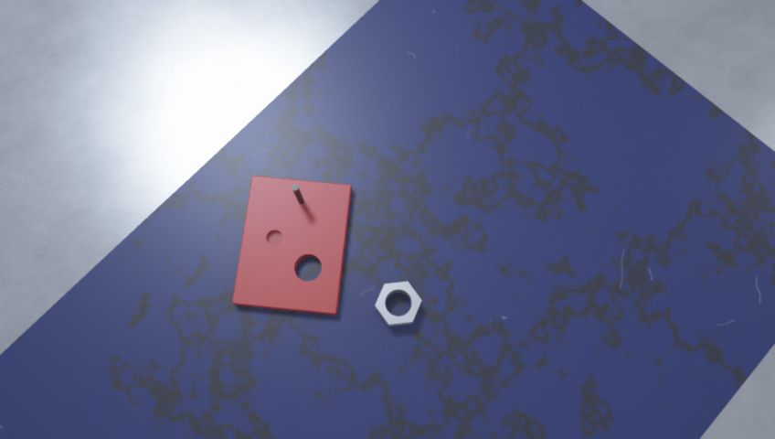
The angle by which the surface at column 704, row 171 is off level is 0 degrees.
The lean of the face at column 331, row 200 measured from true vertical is 90 degrees.
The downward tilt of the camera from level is 75 degrees.
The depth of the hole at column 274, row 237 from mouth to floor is 0.4 cm.
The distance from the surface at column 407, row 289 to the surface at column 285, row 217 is 9.3 cm.
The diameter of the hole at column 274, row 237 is 1.1 cm.
